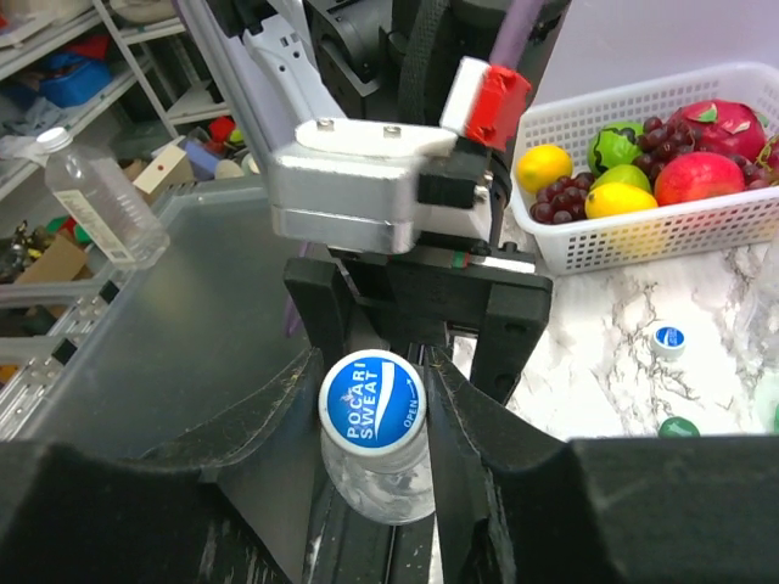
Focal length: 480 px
The distance between the lens and the blue-and-white cap seen at x=371, y=394 is 12 cm.
